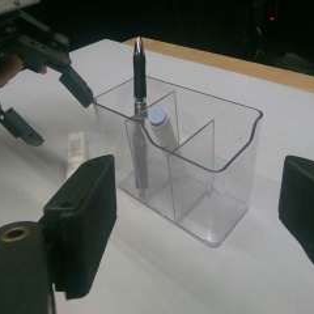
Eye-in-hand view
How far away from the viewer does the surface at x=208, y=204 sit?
8.0 inches

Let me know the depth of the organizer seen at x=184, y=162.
7.7 inches

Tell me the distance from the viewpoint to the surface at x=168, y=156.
8.0 inches

